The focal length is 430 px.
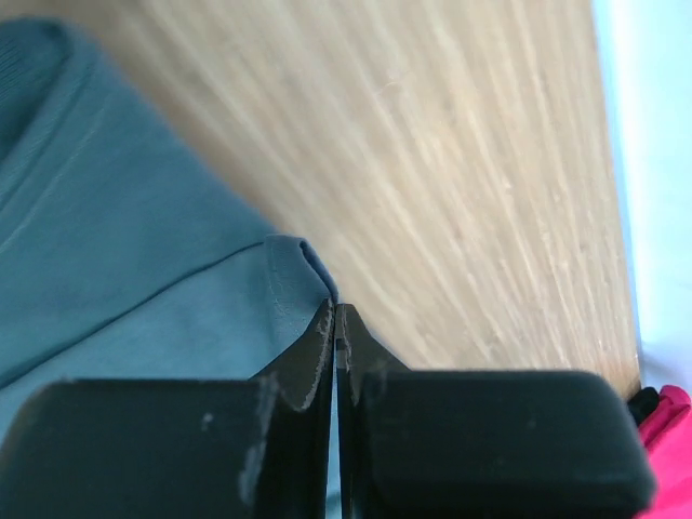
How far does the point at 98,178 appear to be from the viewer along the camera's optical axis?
11.5 cm

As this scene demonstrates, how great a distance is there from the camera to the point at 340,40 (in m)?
0.165

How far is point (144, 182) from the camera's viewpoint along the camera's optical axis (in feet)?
0.409

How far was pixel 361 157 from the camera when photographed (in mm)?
189

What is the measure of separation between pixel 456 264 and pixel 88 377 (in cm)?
19.2

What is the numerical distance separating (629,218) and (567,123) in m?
0.160

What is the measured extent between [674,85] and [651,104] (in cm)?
2.0

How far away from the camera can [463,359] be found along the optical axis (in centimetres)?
29.0

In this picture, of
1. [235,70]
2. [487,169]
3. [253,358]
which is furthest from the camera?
[487,169]

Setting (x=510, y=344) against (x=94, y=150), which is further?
(x=510, y=344)

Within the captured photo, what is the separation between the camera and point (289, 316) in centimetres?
17.9

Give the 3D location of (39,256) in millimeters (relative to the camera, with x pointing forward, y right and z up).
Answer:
(118, -86, 1)

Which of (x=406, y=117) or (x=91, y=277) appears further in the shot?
(x=406, y=117)

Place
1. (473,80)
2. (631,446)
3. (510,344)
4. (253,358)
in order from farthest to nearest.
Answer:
1. (510,344)
2. (473,80)
3. (253,358)
4. (631,446)

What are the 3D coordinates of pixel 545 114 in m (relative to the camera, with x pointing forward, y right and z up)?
(0.252, 0.119, 0.089)

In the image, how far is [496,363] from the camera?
31.7cm

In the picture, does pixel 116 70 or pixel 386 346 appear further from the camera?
pixel 386 346

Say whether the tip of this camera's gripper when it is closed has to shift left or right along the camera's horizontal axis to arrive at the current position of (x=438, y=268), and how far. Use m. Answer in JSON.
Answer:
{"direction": "right", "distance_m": 0.056}

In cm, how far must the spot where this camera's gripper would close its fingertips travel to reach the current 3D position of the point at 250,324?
4.4

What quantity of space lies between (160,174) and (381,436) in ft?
0.385

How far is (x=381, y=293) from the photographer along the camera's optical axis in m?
0.224

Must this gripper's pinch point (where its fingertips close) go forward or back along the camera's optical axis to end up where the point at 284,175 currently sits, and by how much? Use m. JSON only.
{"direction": "forward", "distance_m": 0.021}

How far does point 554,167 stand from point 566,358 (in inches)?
7.86

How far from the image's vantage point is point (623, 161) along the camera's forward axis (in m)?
0.329

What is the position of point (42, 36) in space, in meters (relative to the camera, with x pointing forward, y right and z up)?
(0.097, -0.070, 0.052)

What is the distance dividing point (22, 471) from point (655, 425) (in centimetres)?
65.1

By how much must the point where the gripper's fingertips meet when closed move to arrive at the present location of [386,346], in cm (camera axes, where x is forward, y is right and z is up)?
(9.1, 2.6, -3.0)
